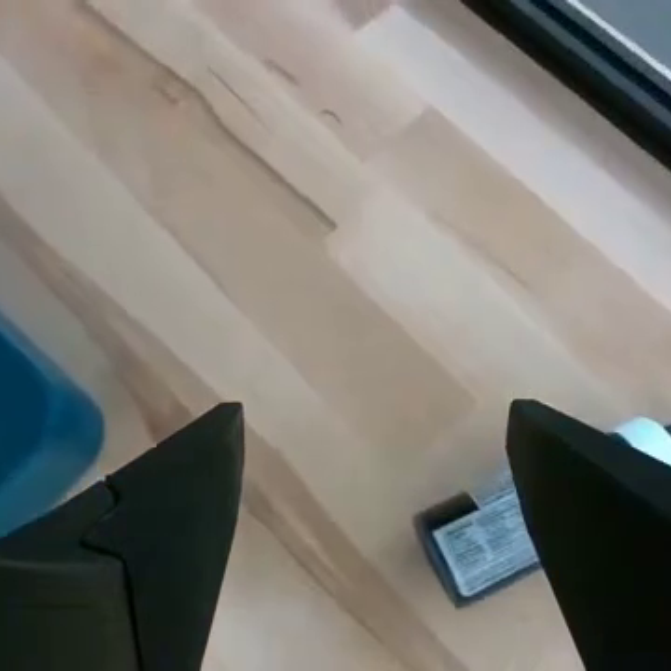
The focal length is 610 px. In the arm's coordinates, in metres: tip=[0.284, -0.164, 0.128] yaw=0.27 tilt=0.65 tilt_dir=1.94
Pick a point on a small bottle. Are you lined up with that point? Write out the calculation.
Small bottle: at (487, 543)
Going straight down, the gripper lands at: (385, 473)
Error right in the image ≈ 0.034 m
Error up in the image ≈ -0.025 m
Image right, in the arm's axes = (cos(yaw), sin(yaw)) = (cos(0.27), sin(0.27)) = (0.964, 0.267)
Image up, in the arm's axes = (-sin(yaw), cos(yaw)) = (-0.267, 0.964)
Move = error right × image right + error up × image up = 0.034 × (0.964, 0.267) + (-0.025) × (-0.267, 0.964) = (0.039, -0.015) m
Target = tip + move = (0.284, -0.164) + (0.039, -0.015) = (0.323, -0.179) m
Distance to move = √(0.039² + (-0.015)²) = 0.042 m
Lined up (within 0.02 m)? 0.042 ≥ 0.02, so no
